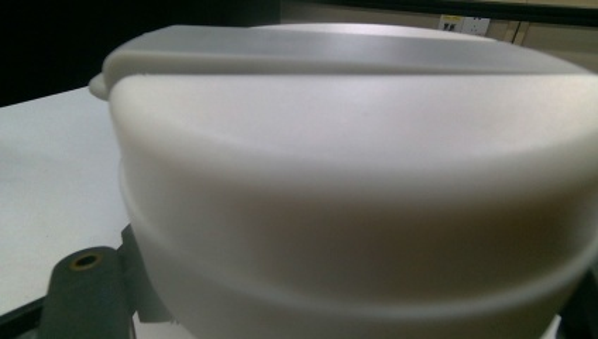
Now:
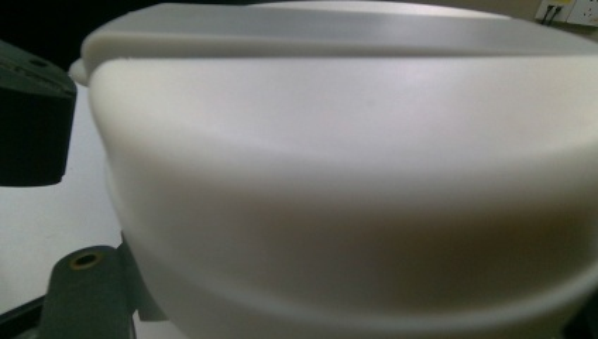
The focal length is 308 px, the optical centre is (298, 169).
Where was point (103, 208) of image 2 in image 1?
[78, 193]
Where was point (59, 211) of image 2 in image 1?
[43, 198]
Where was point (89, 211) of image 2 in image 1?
[67, 195]
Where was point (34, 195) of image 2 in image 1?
[19, 190]
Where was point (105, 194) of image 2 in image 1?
[77, 184]
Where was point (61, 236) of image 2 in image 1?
[49, 212]
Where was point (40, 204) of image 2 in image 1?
[26, 195]
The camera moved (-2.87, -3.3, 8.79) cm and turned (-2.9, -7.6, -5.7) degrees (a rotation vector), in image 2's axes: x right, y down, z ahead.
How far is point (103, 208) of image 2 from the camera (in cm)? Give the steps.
Match in image 1: (78, 193)
Lens distortion: small
Without the rotation = (78, 193) rotated by (2.9, 7.6, 5.7) degrees = (134, 158)
Disparity in y = 158 - 208 = -50 px
Pixels from centre = 158 - 169 = -11 px
Depth = (focal length · move down - pixels from centre · move ahead) / disparity = (308 · (-3.3) - (-11) · 8.79) / (-50) = (-1016.4 - (-96.69)) / (-50) = -919.71 / (-50) = 18.4 cm
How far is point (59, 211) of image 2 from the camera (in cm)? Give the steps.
Match in image 1: (43, 198)
Lens distortion: small
Without the rotation = (43, 198) rotated by (2.9, 7.6, 5.7) degrees = (105, 159)
Disparity in y = 159 - 211 = -52 px
Pixels from centre = 159 - 169 = -10 px
Depth = (focal length · move down - pixels from centre · move ahead) / disparity = (308 · (-3.3) - (-10) · 8.79) / (-52) = (-1016.4 - (-87.9)) / (-52) = -928.5 / (-52) = 17.9 cm
